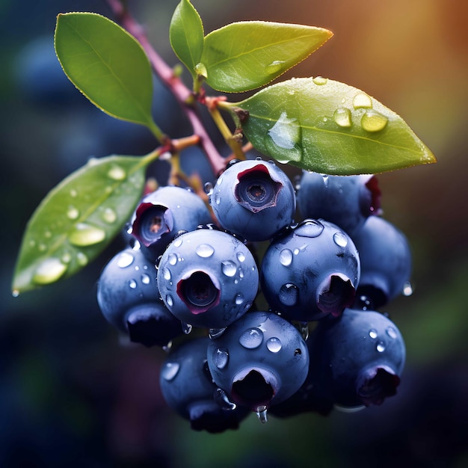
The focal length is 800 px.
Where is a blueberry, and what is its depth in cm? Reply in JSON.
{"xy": [259, 360], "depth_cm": 11.4}
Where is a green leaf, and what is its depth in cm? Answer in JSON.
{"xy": [329, 128], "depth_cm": 11.7}
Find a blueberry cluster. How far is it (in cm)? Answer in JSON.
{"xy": [263, 293], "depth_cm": 12.0}
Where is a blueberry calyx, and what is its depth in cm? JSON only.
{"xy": [256, 188], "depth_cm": 11.6}
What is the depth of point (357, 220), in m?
0.129
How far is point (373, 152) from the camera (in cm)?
11.4
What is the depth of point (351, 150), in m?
0.115
